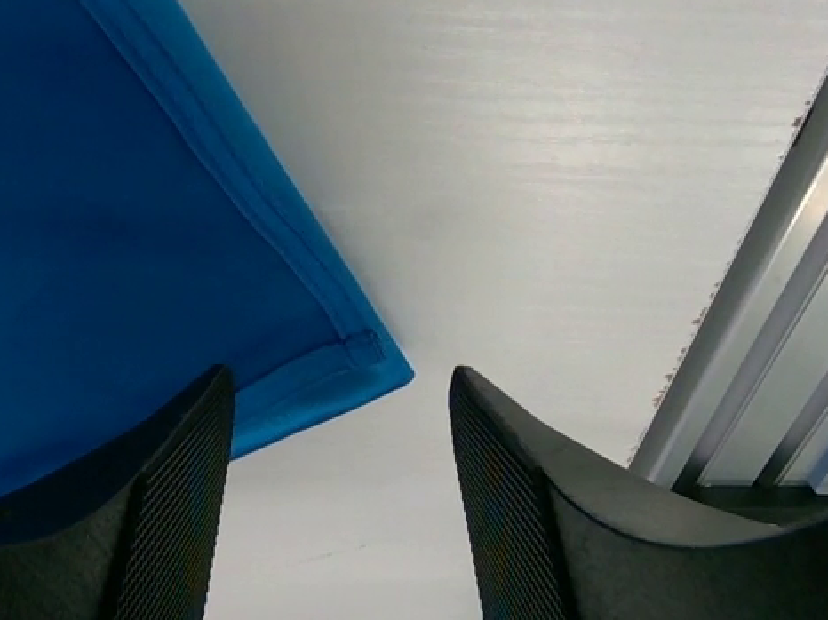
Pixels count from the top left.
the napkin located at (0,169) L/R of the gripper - Left.
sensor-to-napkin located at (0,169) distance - 149 millimeters.
